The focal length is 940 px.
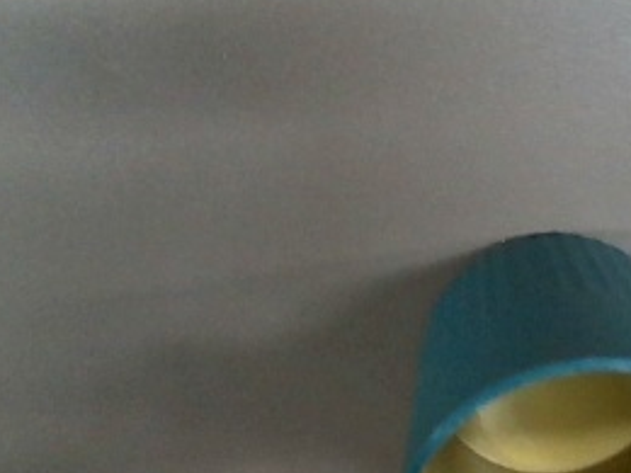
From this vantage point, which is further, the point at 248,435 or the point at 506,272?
the point at 248,435

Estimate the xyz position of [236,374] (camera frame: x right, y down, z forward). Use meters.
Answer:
(-0.021, 0.039, 0.271)

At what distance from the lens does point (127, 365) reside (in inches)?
10.80

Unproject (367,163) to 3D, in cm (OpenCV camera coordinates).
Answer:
(1.4, -1.9, 24.9)

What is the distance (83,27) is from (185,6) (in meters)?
0.03

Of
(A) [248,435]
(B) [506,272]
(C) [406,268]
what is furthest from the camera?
(A) [248,435]

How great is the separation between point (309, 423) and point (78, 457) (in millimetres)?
68

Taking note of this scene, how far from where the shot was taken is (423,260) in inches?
10.01

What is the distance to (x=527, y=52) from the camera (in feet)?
0.77

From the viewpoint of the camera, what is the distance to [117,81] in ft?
0.83

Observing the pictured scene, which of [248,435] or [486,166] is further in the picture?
[248,435]

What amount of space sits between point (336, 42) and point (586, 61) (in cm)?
6.3

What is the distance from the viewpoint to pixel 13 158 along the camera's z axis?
261mm

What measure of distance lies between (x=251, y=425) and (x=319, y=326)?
3.7 centimetres

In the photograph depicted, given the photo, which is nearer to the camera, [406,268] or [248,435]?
[406,268]

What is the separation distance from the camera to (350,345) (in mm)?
264

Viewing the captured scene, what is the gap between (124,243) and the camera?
26.4 cm

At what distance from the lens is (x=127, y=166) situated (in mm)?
258

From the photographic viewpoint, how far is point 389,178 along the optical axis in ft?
0.82

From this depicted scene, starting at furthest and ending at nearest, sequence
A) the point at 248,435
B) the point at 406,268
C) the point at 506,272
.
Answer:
1. the point at 248,435
2. the point at 406,268
3. the point at 506,272

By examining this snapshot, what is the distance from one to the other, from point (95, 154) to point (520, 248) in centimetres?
11.3

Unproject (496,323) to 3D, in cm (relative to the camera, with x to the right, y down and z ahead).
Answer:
(3.9, 1.9, 19.8)

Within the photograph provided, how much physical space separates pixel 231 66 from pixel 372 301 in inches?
2.83
